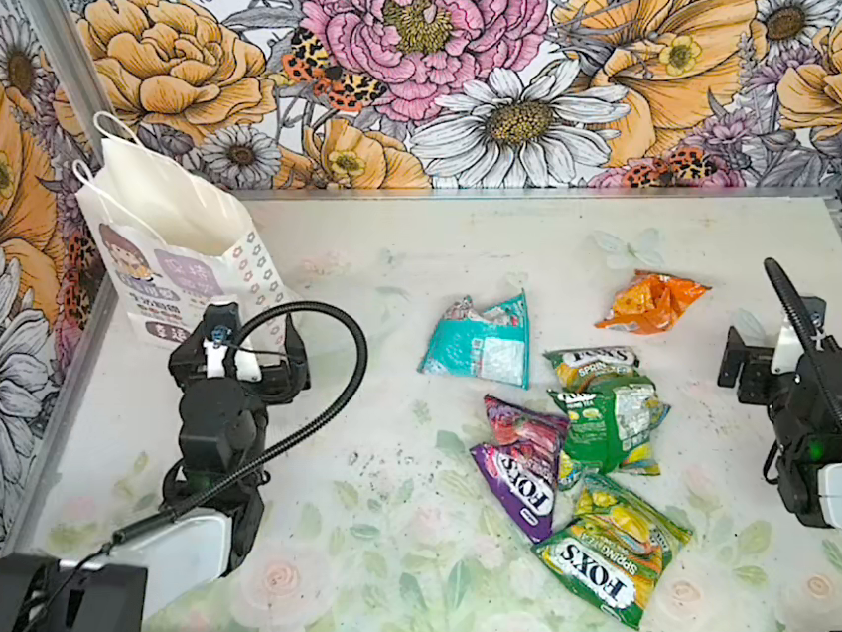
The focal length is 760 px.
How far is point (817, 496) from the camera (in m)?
0.700
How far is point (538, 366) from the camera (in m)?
1.035
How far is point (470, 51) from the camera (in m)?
1.069
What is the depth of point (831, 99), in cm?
114.5
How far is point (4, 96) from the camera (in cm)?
92.8
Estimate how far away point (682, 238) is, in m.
1.197
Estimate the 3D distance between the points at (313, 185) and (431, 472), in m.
0.564
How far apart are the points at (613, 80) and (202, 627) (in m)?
0.883
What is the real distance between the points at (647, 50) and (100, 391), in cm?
89.6
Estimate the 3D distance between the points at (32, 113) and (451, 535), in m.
0.763
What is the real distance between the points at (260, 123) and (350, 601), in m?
0.704
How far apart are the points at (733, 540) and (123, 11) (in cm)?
103.4
